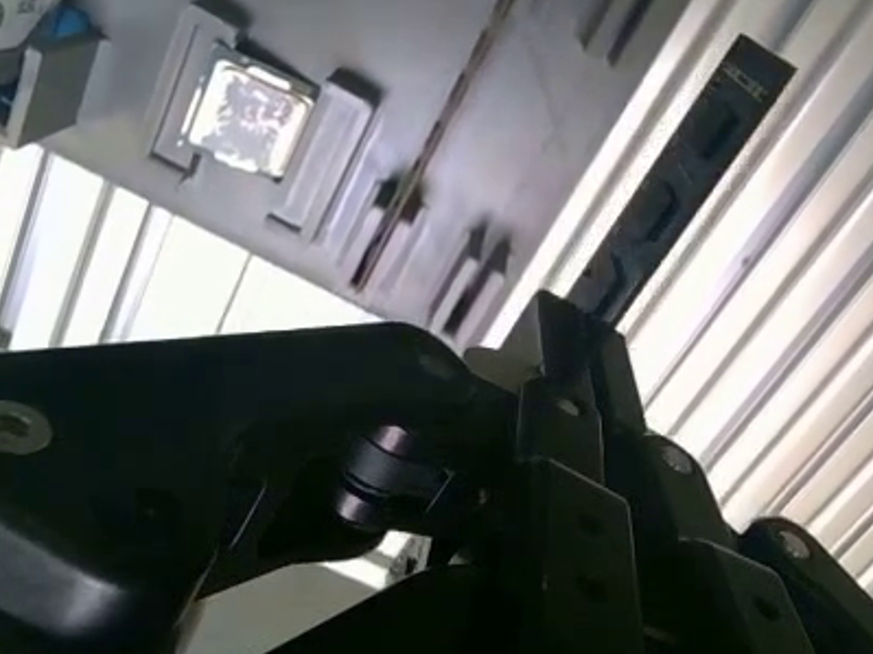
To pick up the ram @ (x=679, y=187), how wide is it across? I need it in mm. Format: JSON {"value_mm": 10}
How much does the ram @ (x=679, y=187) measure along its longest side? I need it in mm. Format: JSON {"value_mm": 51}
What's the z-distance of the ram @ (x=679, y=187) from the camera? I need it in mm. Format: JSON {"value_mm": 141}
